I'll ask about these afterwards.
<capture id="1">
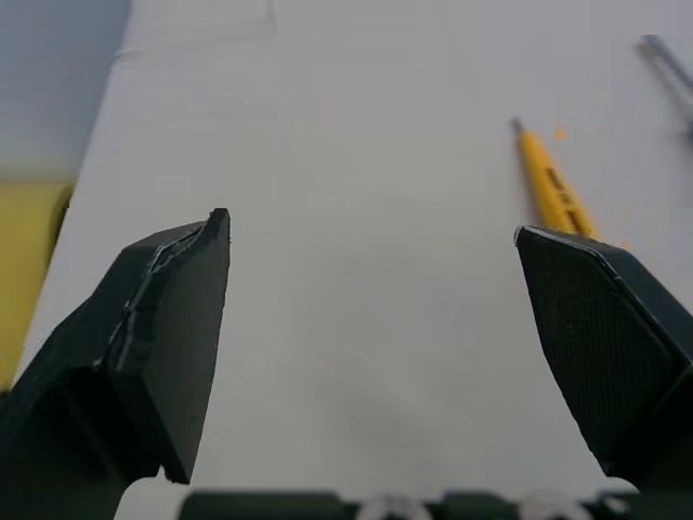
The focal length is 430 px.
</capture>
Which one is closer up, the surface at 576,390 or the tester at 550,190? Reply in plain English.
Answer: the surface at 576,390
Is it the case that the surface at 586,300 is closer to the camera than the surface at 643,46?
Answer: Yes
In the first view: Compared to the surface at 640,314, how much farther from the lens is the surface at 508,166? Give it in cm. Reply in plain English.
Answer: Roughly 17.5 cm farther from the camera.
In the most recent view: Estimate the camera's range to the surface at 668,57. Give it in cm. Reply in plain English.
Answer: The camera is 27.7 cm from the surface at 668,57.
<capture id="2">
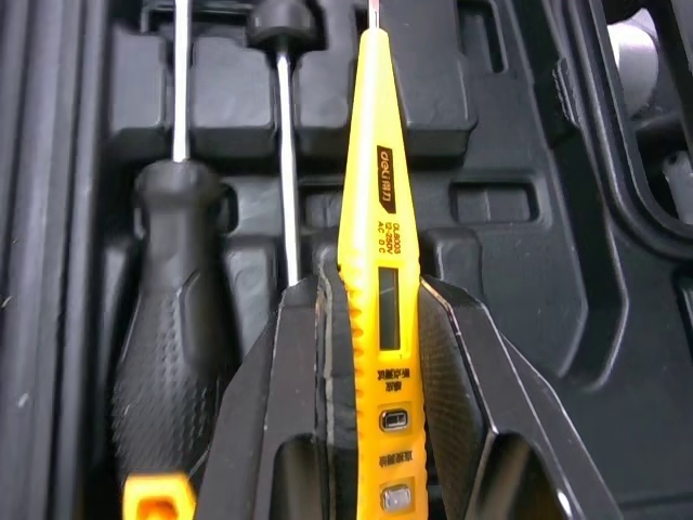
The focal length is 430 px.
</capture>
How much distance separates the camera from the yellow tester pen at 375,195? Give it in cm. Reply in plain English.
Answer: Depth: 9.8 cm.
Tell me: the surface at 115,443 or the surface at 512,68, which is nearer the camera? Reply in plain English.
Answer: Pretty sure it's the surface at 115,443.
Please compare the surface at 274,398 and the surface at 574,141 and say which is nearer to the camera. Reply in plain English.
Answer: The surface at 274,398.
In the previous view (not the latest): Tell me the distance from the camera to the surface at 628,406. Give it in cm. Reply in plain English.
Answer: Approximately 6.3 cm.
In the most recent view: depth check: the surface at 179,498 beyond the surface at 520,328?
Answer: No
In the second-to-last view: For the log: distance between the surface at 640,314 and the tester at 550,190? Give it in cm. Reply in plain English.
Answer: My estimate is 16.8 cm.
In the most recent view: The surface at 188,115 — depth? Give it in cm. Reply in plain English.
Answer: Depth: 11.5 cm.
